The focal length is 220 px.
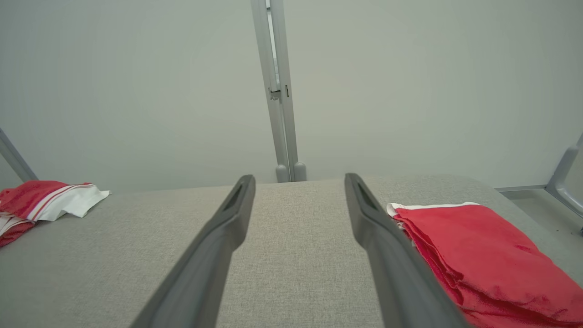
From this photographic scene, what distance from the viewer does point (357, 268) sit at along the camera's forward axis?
267mm

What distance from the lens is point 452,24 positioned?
0.53m

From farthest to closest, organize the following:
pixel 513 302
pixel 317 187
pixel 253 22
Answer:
1. pixel 253 22
2. pixel 317 187
3. pixel 513 302

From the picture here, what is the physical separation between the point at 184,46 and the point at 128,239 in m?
0.48

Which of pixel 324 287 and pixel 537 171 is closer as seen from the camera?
pixel 324 287

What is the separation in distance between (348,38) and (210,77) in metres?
0.38

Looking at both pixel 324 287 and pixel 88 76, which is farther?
pixel 88 76

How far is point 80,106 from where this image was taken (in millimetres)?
650

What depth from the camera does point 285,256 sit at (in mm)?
289

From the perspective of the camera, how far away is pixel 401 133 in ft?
2.19

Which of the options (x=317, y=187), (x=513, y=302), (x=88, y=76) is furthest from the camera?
(x=88, y=76)

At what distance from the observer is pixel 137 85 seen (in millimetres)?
622

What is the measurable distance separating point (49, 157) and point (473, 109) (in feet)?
4.49

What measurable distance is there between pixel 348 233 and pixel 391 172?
19.22 inches

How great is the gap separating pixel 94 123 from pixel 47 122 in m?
0.16

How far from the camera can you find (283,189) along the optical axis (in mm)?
422

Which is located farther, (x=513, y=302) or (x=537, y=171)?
(x=537, y=171)

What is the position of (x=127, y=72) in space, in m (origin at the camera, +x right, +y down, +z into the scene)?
(-0.451, -0.249, 0.607)

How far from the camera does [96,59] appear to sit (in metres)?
0.59

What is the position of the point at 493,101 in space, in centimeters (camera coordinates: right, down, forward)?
(57.7, -17.3, 61.3)

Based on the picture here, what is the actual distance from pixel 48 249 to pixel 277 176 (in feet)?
1.77

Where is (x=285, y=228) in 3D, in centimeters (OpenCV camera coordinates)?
(-0.8, 9.8, 33.0)

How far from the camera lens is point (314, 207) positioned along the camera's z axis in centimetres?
37.0
